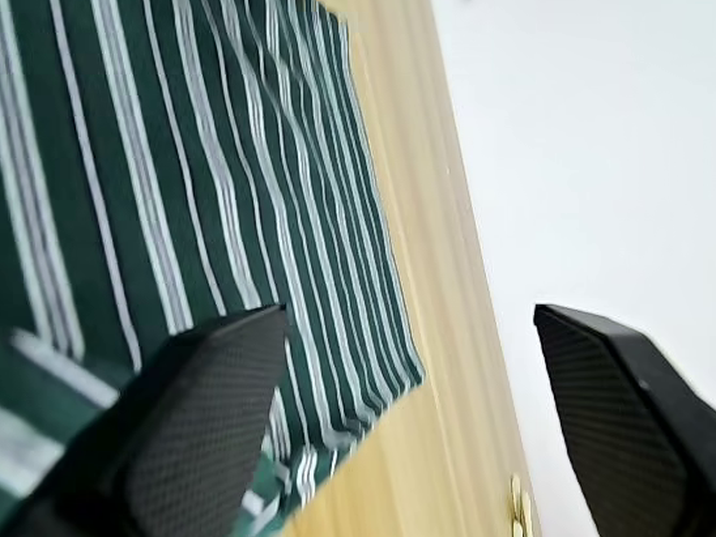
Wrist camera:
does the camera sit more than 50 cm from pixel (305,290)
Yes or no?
No
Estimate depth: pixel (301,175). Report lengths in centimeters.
26.5 cm
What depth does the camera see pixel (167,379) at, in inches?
2.5 in
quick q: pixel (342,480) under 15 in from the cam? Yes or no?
Yes
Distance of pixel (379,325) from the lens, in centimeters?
31.9 cm
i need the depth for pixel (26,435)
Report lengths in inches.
4.7 in
